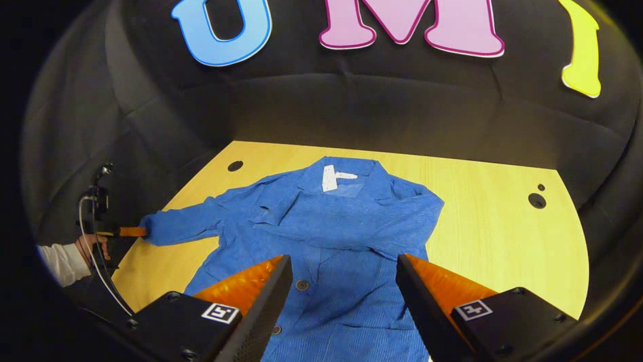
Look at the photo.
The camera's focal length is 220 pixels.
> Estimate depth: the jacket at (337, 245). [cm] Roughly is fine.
I'd estimate 38 cm.
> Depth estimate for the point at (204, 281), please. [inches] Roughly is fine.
Roughly 14 in from the viewpoint.
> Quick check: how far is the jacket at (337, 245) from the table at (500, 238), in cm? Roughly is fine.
Best guess: 32 cm.
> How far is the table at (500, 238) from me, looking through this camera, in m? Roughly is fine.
Depth: 0.30 m.
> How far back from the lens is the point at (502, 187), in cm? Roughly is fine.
Roughly 39 cm from the viewpoint.
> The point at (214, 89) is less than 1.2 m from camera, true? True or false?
True
